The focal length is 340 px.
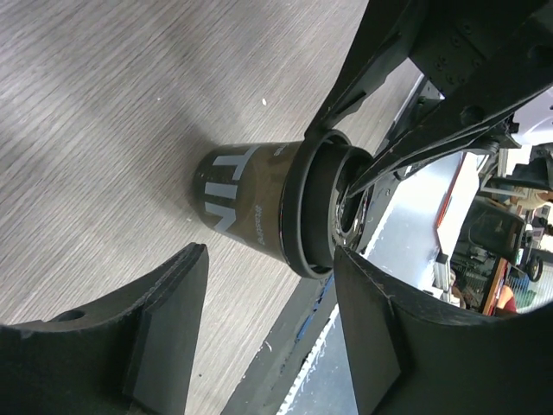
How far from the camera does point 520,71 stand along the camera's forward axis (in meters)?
0.12

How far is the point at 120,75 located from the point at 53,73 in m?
0.03

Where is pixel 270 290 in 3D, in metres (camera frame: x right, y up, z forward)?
(-0.007, -0.083, 0.345)

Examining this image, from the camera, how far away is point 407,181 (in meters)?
0.58

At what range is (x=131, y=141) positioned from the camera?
0.664 feet

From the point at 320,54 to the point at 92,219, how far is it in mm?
251

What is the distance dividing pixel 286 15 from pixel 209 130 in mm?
123

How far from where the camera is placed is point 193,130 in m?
0.23

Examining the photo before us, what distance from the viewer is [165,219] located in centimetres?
23.3

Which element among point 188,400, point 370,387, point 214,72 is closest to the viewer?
point 370,387

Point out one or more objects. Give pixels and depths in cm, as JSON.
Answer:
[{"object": "cup", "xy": [251, 207], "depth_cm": 19.2}]

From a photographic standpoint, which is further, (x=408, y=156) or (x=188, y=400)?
(x=188, y=400)

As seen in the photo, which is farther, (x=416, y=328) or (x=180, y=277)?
(x=180, y=277)

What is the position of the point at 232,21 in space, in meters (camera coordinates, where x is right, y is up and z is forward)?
(-0.032, 0.133, 0.239)

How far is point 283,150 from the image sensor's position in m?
0.19

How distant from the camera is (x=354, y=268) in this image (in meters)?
0.11

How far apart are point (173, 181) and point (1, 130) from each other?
9.6 cm

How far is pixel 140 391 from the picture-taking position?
0.242ft
